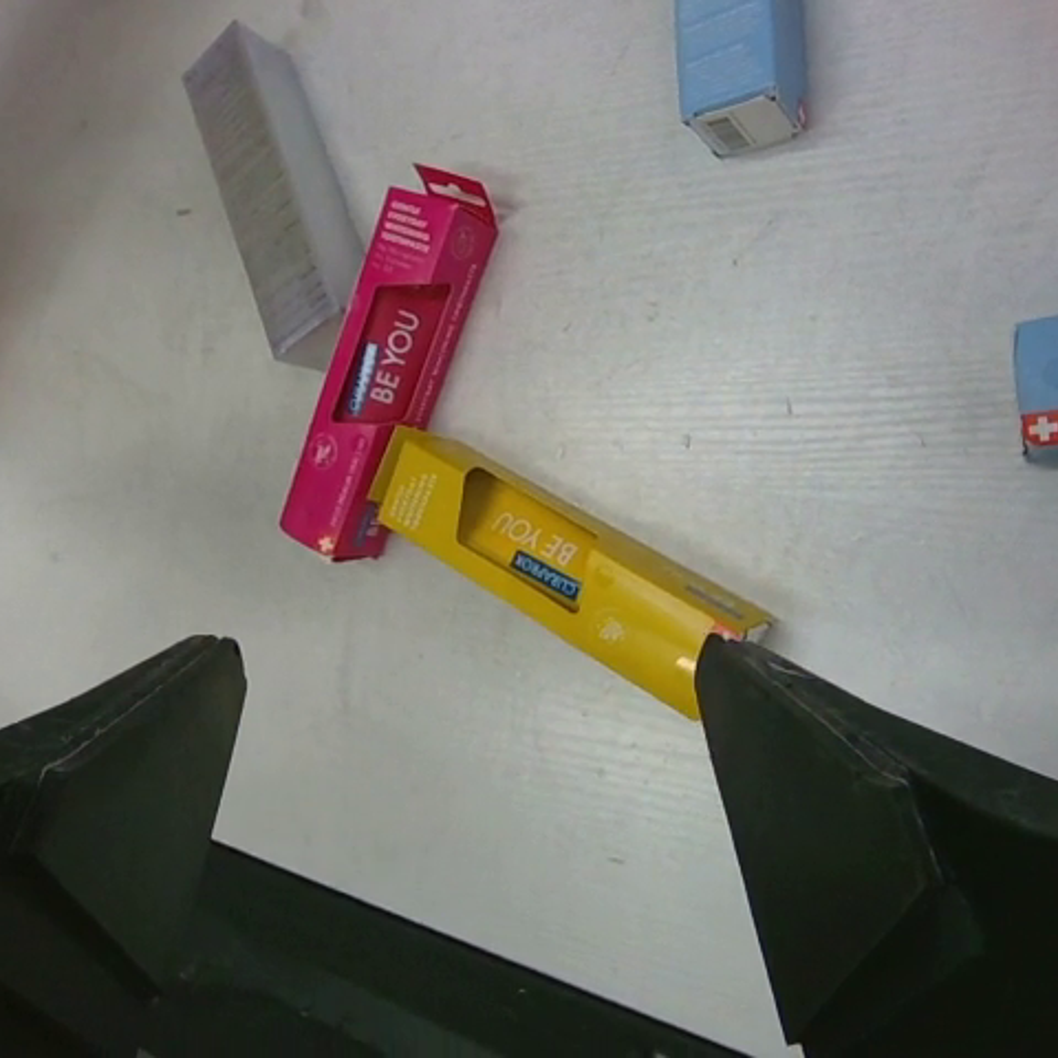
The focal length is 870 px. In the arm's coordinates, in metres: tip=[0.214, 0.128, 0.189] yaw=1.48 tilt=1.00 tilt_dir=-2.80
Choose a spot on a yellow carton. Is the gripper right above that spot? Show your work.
Yellow carton: at (600, 589)
Going straight down, the gripper lands at: (753, 578)
Offset right in the image: about -0.046 m
Offset up in the image: about -0.004 m
Image right, in the arm's axes = (cos(yaw), sin(yaw)) = (cos(1.48), sin(1.48)) = (0.091, 0.996)
Image up, in the arm's axes = (-sin(yaw), cos(yaw)) = (-0.996, 0.091)
Move = offset right * image right + offset up * image up = -0.046 * (0.091, 0.996) + (-0.004) * (-0.996, 0.091) = (0.000, -0.046) m
Goal = tip + move = (0.214, 0.128) + (0.000, -0.046) = (0.214, 0.082) m
Length of the move = sqrt(0.000^2 + (-0.046)^2) = 0.046 m
Lined up (within 0.02 m)? 0.046 >= 0.02, so no
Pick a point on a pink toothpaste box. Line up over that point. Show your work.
Pink toothpaste box: at (435, 236)
Going straight down, the gripper lands at: (753, 578)
Offset right in the image: about -0.122 m
Offset up in the image: about 0.138 m
Image right, in the arm's axes = (cos(yaw), sin(yaw)) = (cos(1.48), sin(1.48)) = (0.091, 0.996)
Image up, in the arm's axes = (-sin(yaw), cos(yaw)) = (-0.996, 0.091)
Move = offset right * image right + offset up * image up = -0.122 * (0.091, 0.996) + 0.138 * (-0.996, 0.091) = (-0.149, -0.109) m
Goal = tip + move = (0.214, 0.128) + (-0.149, -0.109) = (0.065, 0.019) m
Length of the move = sqrt((-0.149)^2 + (-0.109)^2) = 0.185 m
Lined up before moving (within 0.02 m)? 0.185 >= 0.02, so no
